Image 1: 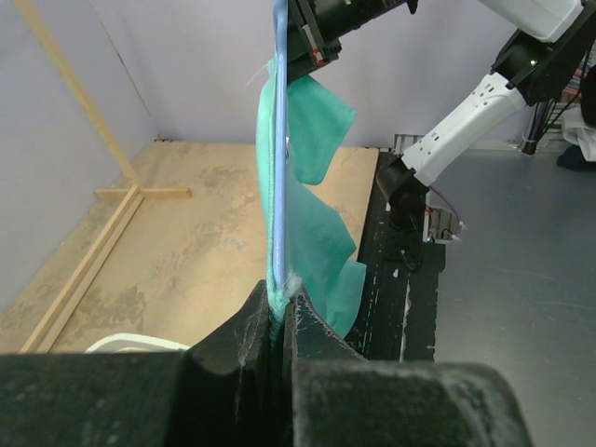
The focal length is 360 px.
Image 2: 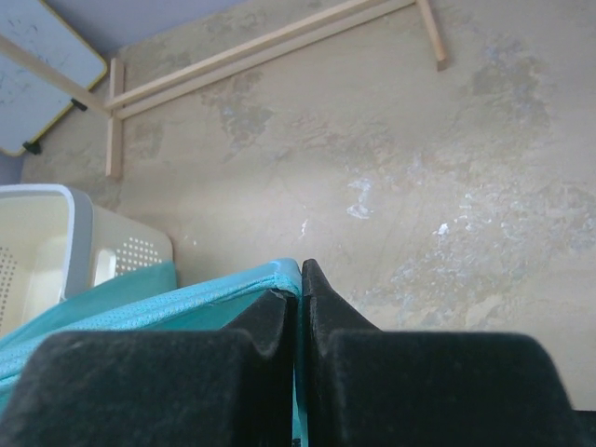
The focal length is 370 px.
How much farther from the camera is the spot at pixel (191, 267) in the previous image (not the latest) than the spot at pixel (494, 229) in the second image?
31.5 cm
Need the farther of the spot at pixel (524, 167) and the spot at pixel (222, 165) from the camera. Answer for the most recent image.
the spot at pixel (222, 165)
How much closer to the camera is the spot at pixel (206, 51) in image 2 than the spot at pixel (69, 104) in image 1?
15.9 cm
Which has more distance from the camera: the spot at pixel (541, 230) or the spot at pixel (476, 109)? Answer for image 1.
the spot at pixel (541, 230)
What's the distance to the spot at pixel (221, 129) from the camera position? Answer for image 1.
106.6 cm
